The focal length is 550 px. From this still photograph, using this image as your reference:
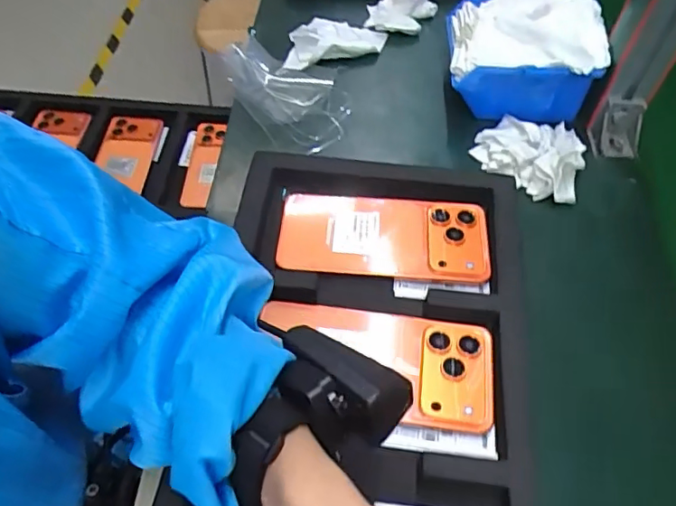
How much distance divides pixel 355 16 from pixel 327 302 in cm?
38.0

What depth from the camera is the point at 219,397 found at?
0.743ft

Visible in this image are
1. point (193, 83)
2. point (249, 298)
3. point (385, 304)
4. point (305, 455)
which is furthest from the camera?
point (193, 83)

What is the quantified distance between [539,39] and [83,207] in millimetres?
406

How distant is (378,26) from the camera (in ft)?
2.00

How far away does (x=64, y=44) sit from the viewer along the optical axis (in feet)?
4.72

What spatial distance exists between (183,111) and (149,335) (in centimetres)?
54.2

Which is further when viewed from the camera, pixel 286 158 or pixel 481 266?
pixel 286 158

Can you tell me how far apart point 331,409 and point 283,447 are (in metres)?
0.03

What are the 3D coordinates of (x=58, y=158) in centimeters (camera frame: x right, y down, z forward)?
(-15.3, -5.2, 29.9)

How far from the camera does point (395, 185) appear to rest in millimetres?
451

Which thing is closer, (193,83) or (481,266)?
(481,266)

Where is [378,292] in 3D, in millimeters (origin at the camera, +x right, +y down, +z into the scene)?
(30, 30, 412)

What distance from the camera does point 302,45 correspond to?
0.58 meters

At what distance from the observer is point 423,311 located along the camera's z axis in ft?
1.29

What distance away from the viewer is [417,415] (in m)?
0.35

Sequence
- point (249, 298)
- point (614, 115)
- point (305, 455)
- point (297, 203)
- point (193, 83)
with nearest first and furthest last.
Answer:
point (305, 455)
point (249, 298)
point (297, 203)
point (614, 115)
point (193, 83)

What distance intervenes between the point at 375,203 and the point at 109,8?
1327 mm

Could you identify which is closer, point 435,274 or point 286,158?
point 435,274

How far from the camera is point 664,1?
1.422ft

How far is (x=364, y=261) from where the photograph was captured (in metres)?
0.42

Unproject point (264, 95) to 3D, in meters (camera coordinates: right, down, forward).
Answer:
(-0.074, -0.158, 0.549)

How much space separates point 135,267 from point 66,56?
1.42m
